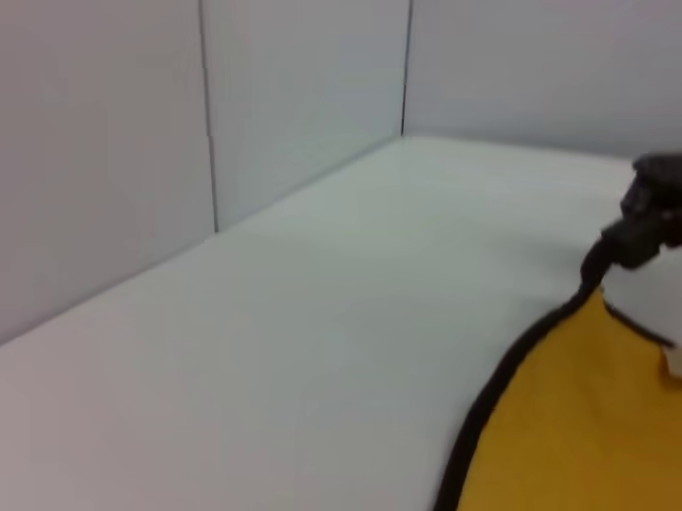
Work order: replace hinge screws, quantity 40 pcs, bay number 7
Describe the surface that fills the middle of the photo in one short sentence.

It is a plain, smooth white surface.

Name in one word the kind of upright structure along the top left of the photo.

Panels

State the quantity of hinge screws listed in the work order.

The work order lists 40 pcs of hinge screws.

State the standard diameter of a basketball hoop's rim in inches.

A standard basketball rim is 18 inches in diameter.

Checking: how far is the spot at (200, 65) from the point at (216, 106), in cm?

Roughly 3.9 centimeters.

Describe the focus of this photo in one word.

Blurry

